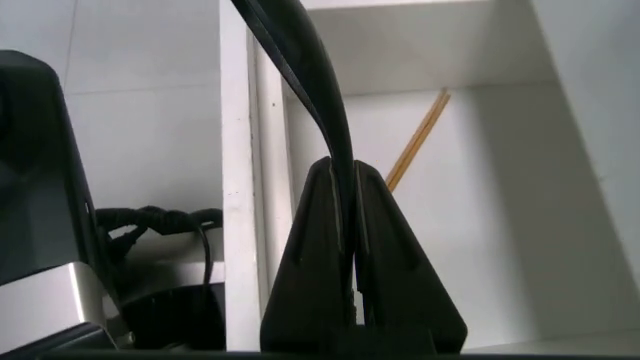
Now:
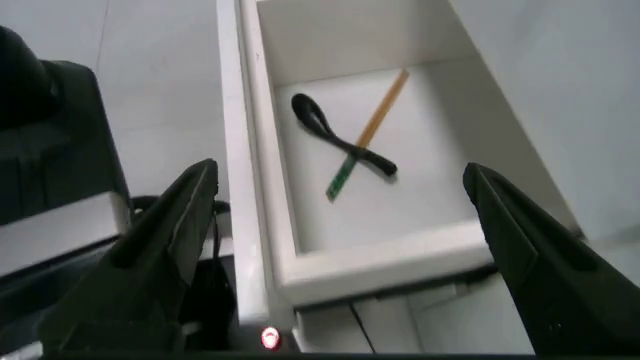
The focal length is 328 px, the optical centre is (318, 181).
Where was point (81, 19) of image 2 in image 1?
out of view
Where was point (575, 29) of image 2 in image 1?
out of view
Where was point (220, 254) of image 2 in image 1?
[211, 281]
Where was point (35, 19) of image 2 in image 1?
out of view
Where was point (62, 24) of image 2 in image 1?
out of view
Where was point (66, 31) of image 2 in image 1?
out of view
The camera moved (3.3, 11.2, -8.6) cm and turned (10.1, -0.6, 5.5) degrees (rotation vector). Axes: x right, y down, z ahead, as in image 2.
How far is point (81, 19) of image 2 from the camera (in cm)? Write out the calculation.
Same point in image 1: out of view, so can't triangulate
Estimated depth ≈ 104.9 cm
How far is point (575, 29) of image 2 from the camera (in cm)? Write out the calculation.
Same point in image 1: out of view, so can't triangulate
Estimated depth ≈ 16.9 cm
